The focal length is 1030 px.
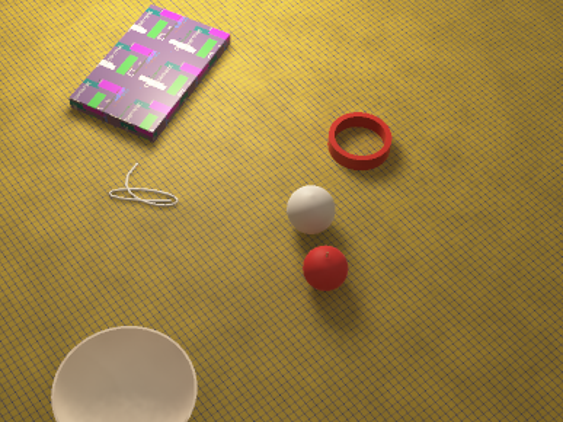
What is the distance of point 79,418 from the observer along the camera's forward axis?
1243 millimetres

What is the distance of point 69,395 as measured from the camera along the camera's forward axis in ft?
4.095

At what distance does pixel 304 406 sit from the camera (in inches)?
50.27

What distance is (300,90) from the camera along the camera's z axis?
1.590m

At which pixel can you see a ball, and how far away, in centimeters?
[310,210], 138.0 centimeters

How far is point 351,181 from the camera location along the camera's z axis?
148.8 centimetres

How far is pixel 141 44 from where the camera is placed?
160.7 cm

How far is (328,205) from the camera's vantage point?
1.389 metres

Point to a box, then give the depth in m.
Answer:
(150, 72), 1.572 m
